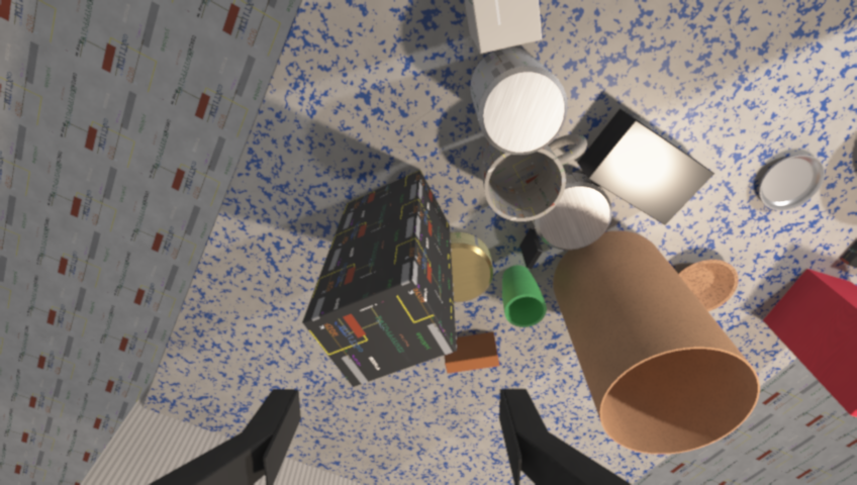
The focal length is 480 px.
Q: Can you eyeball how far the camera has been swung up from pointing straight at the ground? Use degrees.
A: 30 deg
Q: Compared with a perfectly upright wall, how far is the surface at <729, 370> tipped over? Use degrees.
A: 0 deg
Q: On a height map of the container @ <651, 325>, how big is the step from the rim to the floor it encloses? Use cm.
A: 20.0 cm
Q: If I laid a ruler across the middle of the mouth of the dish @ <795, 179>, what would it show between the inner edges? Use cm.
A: 6.4 cm
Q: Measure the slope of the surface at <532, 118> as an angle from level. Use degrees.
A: 0 deg
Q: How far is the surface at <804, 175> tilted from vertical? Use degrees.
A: 90 deg
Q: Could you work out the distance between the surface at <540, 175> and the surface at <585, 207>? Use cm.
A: 6.1 cm
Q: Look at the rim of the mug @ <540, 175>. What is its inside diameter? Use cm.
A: 7.2 cm
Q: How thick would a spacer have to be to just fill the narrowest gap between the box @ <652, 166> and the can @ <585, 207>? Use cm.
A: 0.5 cm
